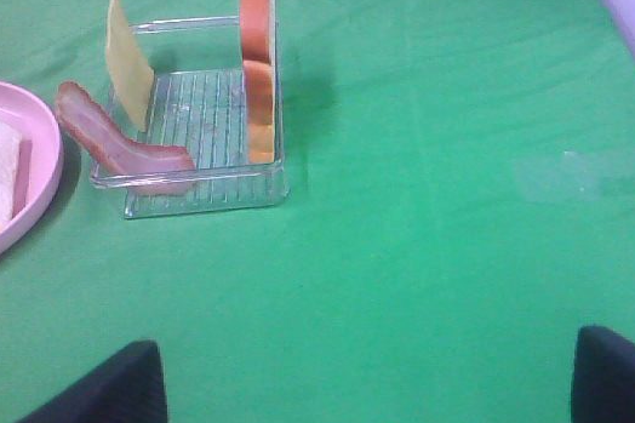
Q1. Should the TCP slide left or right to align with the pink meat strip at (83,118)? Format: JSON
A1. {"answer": "left"}

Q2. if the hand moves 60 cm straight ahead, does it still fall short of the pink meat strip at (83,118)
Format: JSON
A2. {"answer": false}

